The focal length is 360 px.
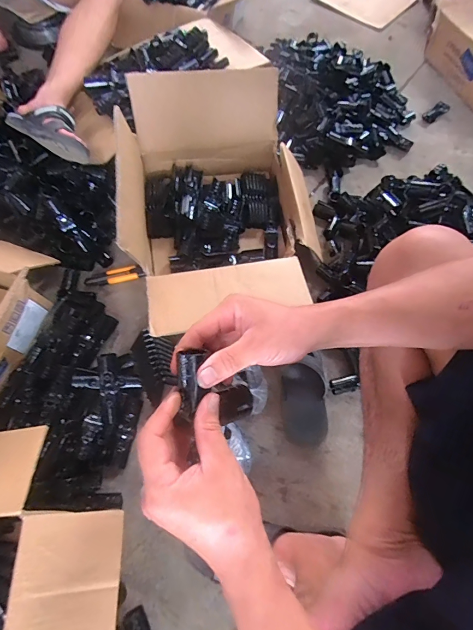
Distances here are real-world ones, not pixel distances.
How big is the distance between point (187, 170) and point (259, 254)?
262mm

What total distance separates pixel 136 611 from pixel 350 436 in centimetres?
47.9

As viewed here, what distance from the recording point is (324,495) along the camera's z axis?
66.8 cm

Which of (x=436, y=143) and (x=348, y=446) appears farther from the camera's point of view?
(x=436, y=143)

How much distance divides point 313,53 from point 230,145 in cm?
52.1

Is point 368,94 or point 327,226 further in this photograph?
point 368,94

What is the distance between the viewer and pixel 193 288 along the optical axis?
694 millimetres

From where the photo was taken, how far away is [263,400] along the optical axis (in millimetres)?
703

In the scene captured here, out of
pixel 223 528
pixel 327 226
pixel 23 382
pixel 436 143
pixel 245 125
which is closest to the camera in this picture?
pixel 223 528

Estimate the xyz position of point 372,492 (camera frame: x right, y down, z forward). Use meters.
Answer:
(0.172, 0.224, 0.457)

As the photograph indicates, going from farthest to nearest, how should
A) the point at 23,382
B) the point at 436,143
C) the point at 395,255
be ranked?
the point at 436,143 > the point at 23,382 > the point at 395,255

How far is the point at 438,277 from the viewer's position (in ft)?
1.198

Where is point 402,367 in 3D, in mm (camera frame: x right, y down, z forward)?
(200, 63, 437)

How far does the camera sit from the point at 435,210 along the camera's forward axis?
2.342 ft

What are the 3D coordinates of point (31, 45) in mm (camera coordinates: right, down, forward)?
(-762, -1004, 1353)

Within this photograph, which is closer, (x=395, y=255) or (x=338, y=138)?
(x=395, y=255)

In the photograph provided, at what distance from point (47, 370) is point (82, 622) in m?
0.412

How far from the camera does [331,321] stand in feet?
1.170

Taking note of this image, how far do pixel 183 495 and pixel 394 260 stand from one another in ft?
1.204

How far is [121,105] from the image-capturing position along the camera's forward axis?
88.3cm

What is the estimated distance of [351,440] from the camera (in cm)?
71.9

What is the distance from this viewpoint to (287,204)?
2.665 feet

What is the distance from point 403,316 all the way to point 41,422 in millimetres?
655
